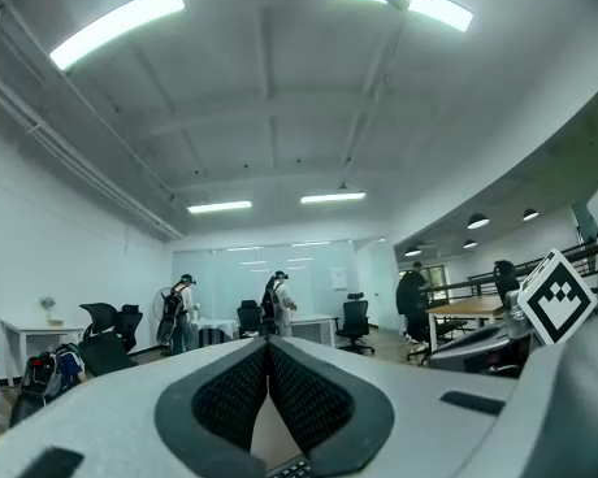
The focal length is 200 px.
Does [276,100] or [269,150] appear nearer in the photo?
[276,100]

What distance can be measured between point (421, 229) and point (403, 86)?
2.587 m

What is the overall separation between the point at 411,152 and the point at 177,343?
5.523 metres

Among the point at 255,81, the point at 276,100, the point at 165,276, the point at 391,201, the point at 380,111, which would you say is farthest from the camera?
the point at 391,201

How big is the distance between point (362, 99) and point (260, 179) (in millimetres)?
2255

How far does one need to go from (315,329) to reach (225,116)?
410.5 cm

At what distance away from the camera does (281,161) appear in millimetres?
3727

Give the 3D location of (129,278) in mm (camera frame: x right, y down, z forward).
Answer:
(-3058, 743, 2731)

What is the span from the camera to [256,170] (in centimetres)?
371.3

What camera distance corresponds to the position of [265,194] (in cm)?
448.9

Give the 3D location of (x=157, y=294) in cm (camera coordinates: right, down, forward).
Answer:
(-298.8, 121.7, 345.6)

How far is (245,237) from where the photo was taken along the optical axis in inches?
172.37

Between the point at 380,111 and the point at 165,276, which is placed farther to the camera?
the point at 165,276

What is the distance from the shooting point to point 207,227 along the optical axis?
4.354 meters

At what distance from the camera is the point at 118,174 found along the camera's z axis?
243.5cm

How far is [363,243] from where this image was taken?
5.024 metres

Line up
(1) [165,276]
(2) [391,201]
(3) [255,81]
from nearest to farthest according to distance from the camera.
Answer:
(3) [255,81] → (1) [165,276] → (2) [391,201]

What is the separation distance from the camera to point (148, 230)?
3.451m

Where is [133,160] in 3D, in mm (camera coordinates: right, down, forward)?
(-2907, -1464, 2618)

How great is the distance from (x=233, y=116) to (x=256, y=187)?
190.8cm

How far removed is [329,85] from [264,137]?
1315 mm

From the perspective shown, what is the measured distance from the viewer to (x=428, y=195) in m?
3.530

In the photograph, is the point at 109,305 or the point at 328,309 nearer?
the point at 109,305
